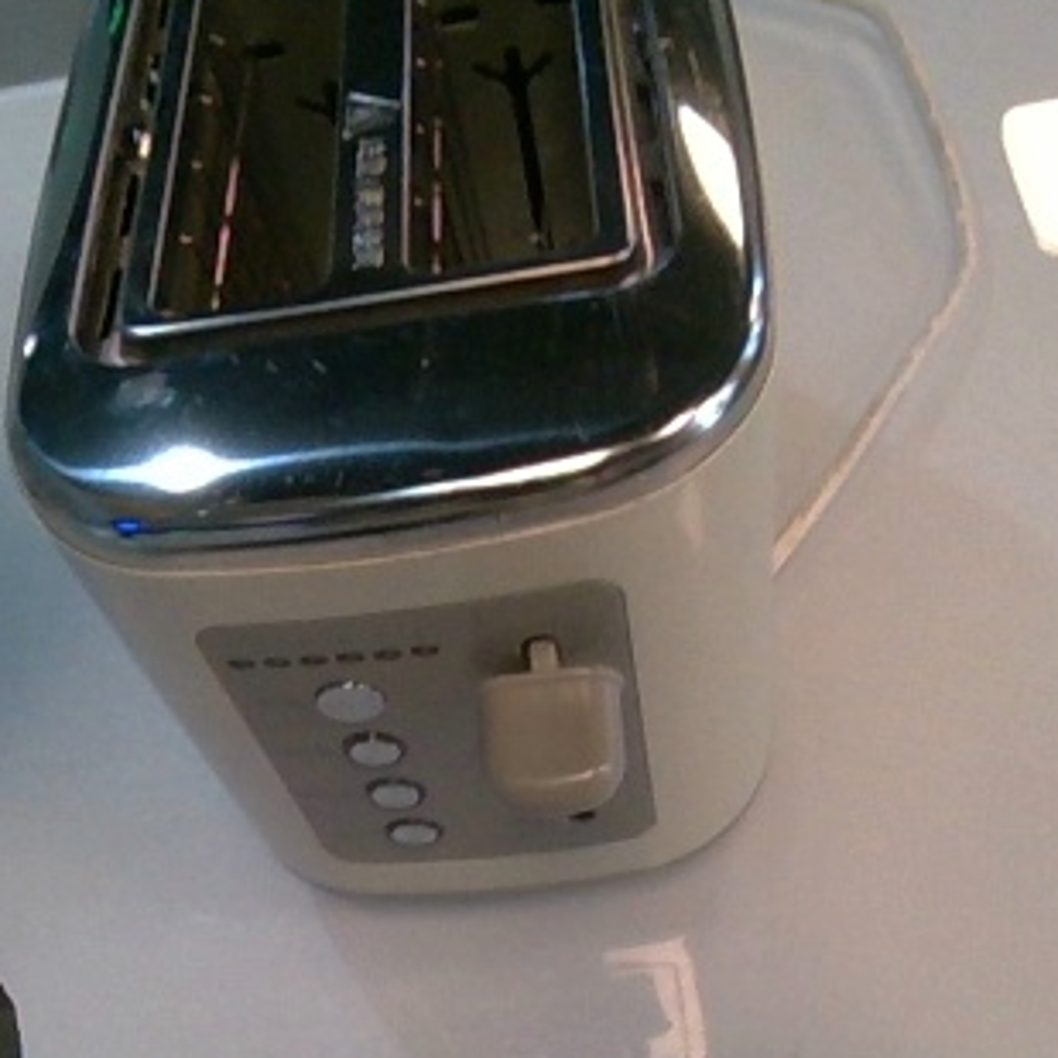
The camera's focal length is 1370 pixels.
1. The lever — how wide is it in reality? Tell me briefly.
Probably around 0.027 metres.
